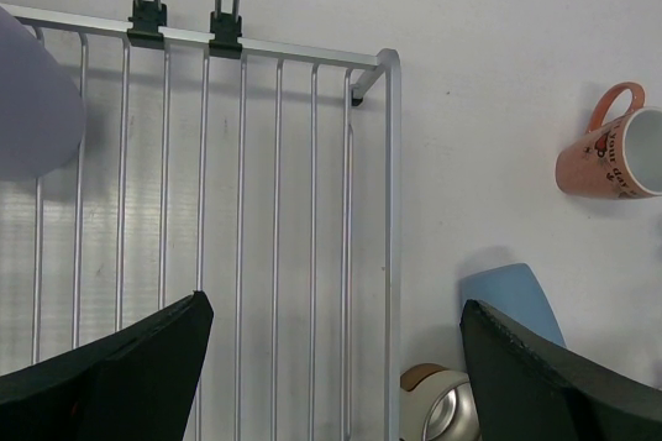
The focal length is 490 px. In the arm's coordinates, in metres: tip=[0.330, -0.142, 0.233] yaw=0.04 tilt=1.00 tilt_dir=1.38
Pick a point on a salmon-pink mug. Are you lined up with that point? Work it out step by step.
Salmon-pink mug: pixel (625, 166)
Going straight down, the gripper lands at: (249, 296)
Offset right in the image ≈ 0.260 m
Offset up in the image ≈ 0.098 m
Image right, in the arm's axes = (cos(yaw), sin(yaw)) = (cos(0.04), sin(0.04)) = (0.999, 0.040)
Image up, in the arm's axes = (-sin(yaw), cos(yaw)) = (-0.040, 0.999)
Move = offset right × image right + offset up × image up = 0.260 × (0.999, 0.040) + 0.098 × (-0.040, 0.999) = (0.256, 0.108) m
Goal = tip + move = (0.330, -0.142) + (0.256, 0.108) = (0.586, -0.034) m
Distance to move = √(0.256² + 0.108²) = 0.278 m
Lined up (within 0.02 m)? 0.278 ≥ 0.02, so no
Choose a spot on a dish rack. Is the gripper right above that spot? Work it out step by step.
Dish rack: pixel (117, 234)
Going straight down, the gripper lands at: (249, 296)
Offset right in the image ≈ -0.091 m
Offset up in the image ≈ 0.042 m
Image right, in the arm's axes = (cos(yaw), sin(yaw)) = (cos(0.04), sin(0.04)) = (0.999, 0.040)
Image up, in the arm's axes = (-sin(yaw), cos(yaw)) = (-0.040, 0.999)
Move = offset right × image right + offset up × image up = -0.091 × (0.999, 0.040) + 0.042 × (-0.040, 0.999) = (-0.093, 0.038) m
Goal = tip + move = (0.330, -0.142) + (-0.093, 0.038) = (0.237, -0.104) m
Distance to move = √((-0.093)² + 0.038²) = 0.100 m
Lined up (within 0.02 m)? 0.100 ≥ 0.02, so no
